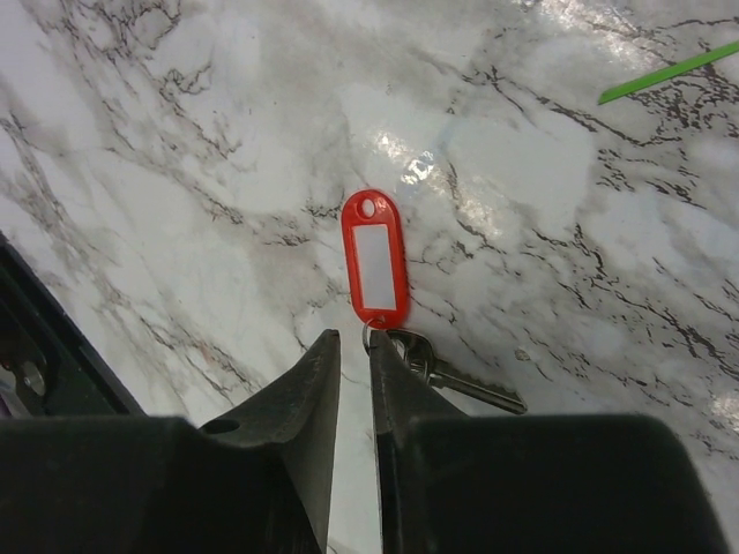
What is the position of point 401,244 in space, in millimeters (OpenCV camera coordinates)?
(10, -12, 152)

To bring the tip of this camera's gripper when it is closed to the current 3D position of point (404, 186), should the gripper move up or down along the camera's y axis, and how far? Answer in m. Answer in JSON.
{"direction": "up", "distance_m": 0.049}

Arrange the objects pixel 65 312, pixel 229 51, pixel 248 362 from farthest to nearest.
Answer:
pixel 65 312 > pixel 248 362 > pixel 229 51

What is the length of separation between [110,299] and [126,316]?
0.055 ft

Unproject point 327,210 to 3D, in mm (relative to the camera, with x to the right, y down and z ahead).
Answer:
(-16, -25, 165)

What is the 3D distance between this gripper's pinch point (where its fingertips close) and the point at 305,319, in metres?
0.04

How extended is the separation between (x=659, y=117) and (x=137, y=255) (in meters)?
0.24

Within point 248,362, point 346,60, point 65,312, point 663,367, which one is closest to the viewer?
point 663,367

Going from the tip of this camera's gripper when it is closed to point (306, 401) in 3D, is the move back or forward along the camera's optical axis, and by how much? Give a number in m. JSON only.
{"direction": "back", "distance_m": 0.062}

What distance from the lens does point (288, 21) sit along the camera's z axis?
0.15m

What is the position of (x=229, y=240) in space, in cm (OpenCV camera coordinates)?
(-6.3, -1.7, 19.8)

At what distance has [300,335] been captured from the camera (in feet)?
0.63

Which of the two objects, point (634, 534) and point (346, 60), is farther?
point (346, 60)

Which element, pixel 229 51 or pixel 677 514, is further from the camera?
pixel 229 51

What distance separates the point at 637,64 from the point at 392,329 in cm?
10.5

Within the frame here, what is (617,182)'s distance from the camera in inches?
4.47

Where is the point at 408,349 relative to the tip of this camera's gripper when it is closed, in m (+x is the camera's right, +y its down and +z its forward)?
(0.019, 0.005, 0.010)

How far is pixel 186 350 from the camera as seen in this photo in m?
0.24

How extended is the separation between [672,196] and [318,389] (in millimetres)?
95

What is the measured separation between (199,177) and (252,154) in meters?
0.04

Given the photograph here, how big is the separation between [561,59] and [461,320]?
0.08m

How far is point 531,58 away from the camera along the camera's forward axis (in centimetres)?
11.6

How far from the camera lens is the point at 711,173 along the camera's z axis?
0.10 m

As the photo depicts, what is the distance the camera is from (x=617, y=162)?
0.11 metres

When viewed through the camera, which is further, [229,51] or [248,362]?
[248,362]

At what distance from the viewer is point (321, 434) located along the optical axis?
0.318 ft

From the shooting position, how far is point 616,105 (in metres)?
0.11
